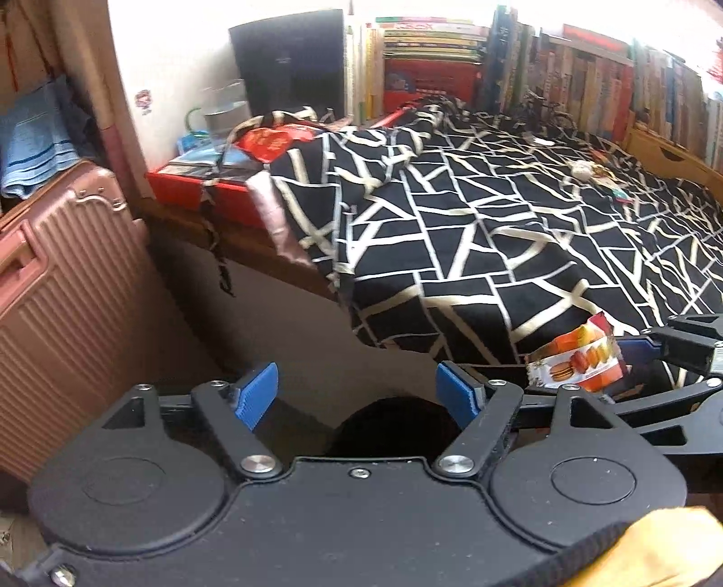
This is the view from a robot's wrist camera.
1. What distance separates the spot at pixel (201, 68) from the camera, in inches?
17.3 inches
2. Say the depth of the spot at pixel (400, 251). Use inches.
13.4 inches
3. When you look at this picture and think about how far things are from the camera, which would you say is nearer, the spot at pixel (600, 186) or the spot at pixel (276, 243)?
the spot at pixel (276, 243)
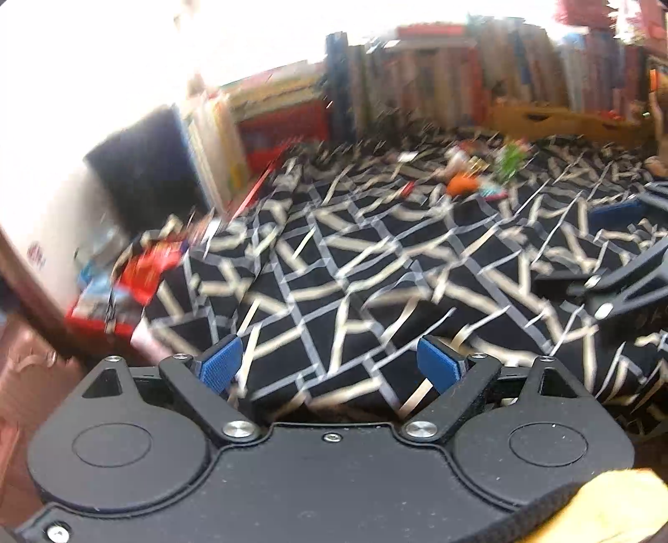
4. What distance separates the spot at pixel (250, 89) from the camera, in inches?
24.3 inches
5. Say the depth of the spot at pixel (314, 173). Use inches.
24.3 inches
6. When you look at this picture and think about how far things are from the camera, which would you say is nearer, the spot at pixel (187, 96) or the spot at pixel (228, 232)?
the spot at pixel (228, 232)
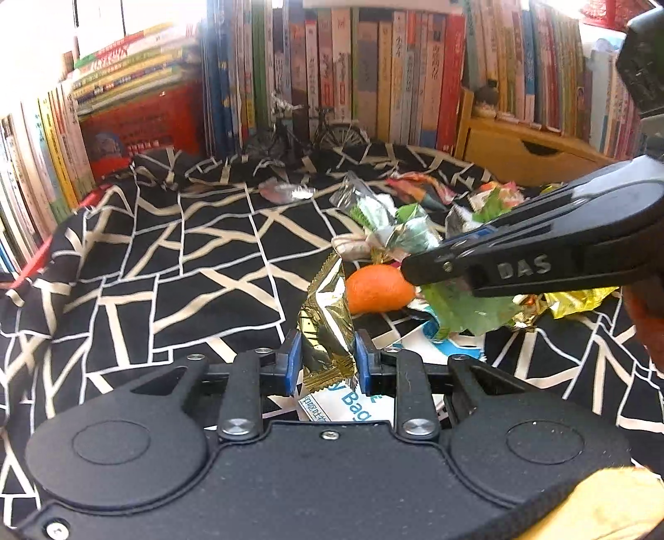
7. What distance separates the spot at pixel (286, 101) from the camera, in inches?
15.0 inches
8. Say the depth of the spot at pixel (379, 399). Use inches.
7.1 inches
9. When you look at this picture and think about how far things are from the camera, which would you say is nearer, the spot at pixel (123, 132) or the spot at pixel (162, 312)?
the spot at pixel (162, 312)
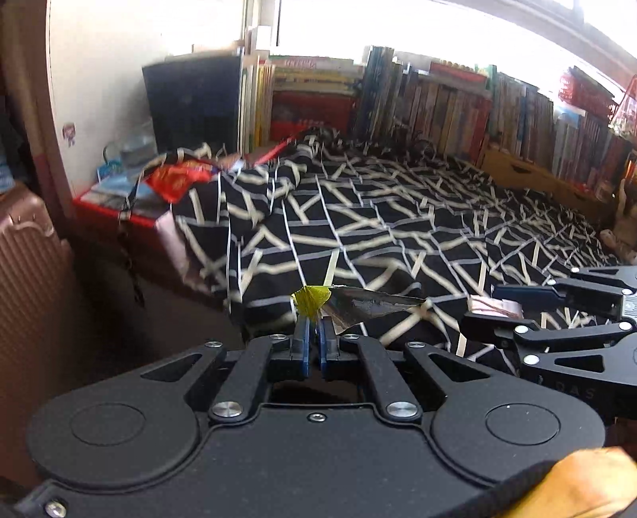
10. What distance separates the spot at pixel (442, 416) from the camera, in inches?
2.2 inches
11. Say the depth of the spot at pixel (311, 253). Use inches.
15.5 inches
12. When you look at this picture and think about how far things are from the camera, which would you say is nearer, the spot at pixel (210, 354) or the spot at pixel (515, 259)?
the spot at pixel (210, 354)
